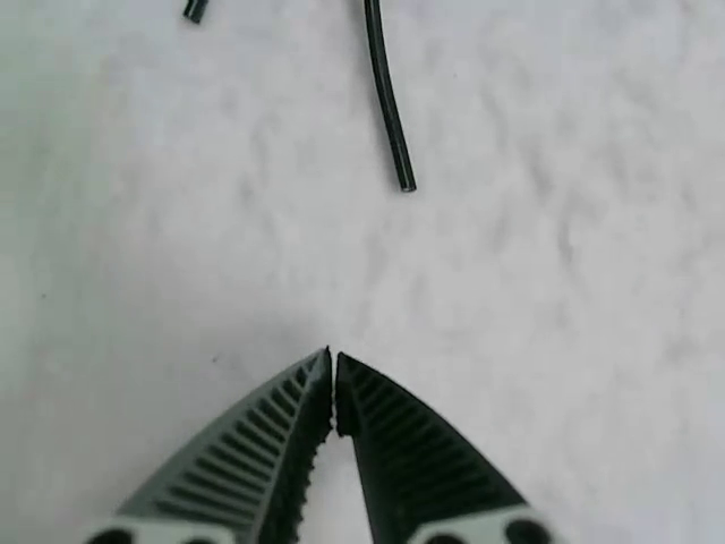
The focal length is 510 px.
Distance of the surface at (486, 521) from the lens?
8.0 centimetres

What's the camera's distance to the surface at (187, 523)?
7.8 centimetres

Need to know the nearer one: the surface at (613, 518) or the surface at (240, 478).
The surface at (240, 478)

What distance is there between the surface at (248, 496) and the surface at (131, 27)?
15.9 centimetres

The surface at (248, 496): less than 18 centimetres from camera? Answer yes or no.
Yes

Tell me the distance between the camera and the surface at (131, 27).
17.5 centimetres

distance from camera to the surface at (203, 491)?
8.5 centimetres

